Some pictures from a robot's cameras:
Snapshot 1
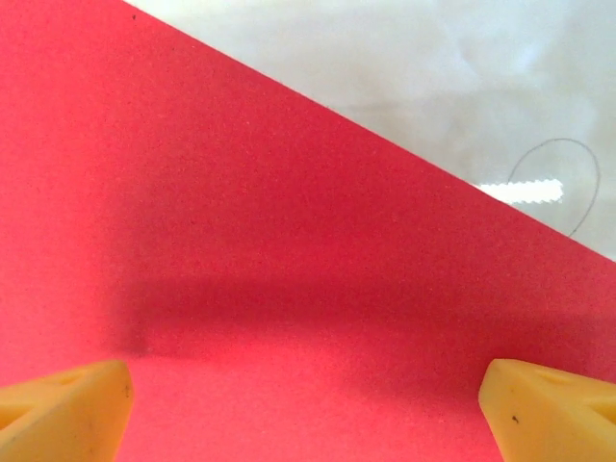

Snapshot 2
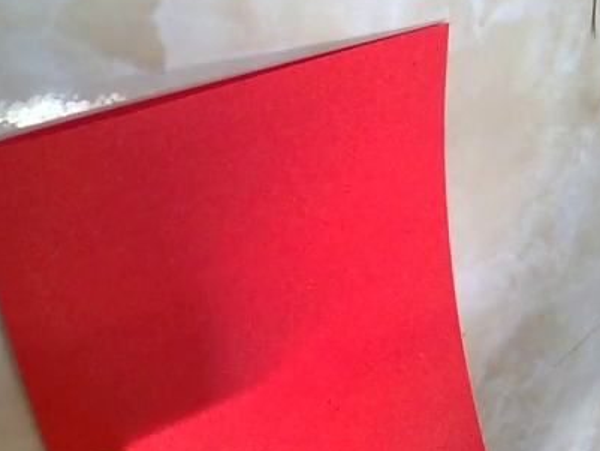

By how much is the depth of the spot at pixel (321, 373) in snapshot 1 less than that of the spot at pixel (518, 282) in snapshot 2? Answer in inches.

3.2 inches

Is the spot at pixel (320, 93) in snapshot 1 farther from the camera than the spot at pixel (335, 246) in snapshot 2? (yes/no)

no

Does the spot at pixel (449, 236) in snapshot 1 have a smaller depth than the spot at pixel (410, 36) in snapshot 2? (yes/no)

yes

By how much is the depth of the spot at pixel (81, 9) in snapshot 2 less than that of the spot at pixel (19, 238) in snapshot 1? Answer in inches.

1.2 inches

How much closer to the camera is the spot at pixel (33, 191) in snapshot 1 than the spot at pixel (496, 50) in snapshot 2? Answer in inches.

1.7 inches

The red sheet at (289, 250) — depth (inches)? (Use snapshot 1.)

3.5 inches

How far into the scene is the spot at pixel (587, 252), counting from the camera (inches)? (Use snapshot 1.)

3.2 inches

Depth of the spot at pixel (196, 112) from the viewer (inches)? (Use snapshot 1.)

3.4 inches

